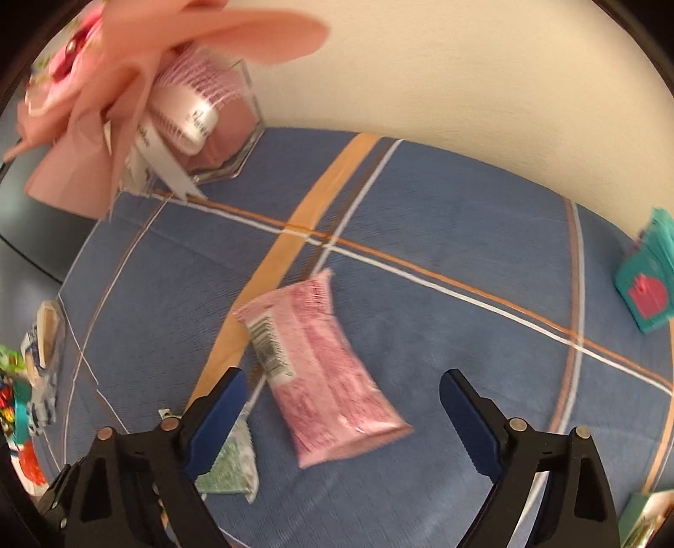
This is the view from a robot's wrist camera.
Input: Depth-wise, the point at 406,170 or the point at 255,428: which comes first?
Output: point at 255,428
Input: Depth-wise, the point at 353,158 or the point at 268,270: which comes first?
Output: point at 268,270
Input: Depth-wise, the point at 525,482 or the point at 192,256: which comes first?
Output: point at 525,482
